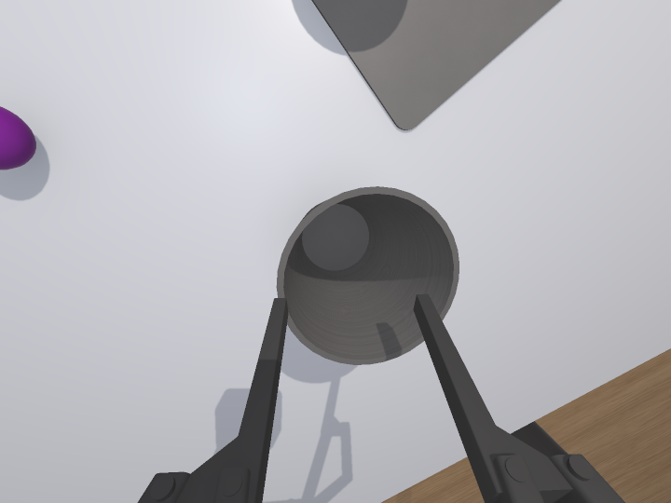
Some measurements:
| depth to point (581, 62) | 9in |
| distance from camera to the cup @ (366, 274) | 8in |
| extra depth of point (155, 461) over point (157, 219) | 2in |
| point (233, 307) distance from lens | 9in |
